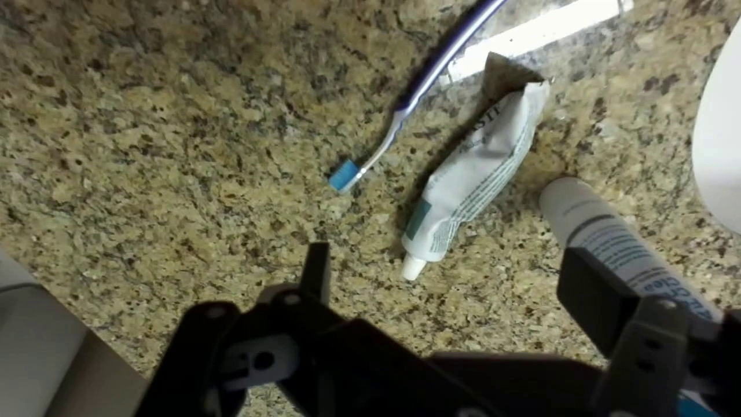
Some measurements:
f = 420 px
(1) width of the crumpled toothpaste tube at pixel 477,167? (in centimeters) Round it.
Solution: Around 4 centimeters across.
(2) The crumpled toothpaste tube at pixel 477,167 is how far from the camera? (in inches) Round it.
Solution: Its depth is about 11 inches.
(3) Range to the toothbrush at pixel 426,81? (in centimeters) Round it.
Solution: Looks like 27 centimeters.
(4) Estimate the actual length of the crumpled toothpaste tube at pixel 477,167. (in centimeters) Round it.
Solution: Looks like 15 centimeters.
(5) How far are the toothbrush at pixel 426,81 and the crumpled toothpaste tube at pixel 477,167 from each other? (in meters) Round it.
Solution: roughly 0.06 meters
